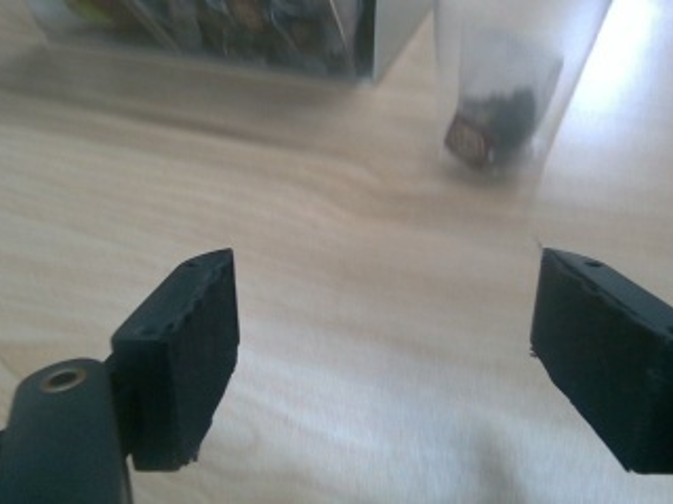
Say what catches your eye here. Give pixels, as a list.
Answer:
- clear cup [501, 95]

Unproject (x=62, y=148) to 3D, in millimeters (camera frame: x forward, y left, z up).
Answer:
(242, 144, 55)

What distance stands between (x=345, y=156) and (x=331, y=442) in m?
0.13

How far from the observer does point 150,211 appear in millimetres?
202

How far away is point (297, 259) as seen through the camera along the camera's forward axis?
176 mm

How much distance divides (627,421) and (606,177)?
0.495 ft

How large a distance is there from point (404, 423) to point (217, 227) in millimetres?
109

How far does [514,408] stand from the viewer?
0.13 metres

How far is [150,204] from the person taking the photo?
20.5 cm

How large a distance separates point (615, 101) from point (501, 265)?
0.13 meters

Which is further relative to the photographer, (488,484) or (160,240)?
(160,240)

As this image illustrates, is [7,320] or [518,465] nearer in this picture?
[518,465]

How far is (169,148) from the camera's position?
0.23 metres

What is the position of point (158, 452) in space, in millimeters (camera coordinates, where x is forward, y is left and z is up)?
(67, 26, -29)

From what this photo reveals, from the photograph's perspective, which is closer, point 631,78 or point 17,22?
point 631,78

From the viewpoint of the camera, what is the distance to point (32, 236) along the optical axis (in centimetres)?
19.8

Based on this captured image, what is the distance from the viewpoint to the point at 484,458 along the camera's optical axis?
123mm

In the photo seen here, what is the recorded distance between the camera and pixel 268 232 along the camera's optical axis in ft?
0.61
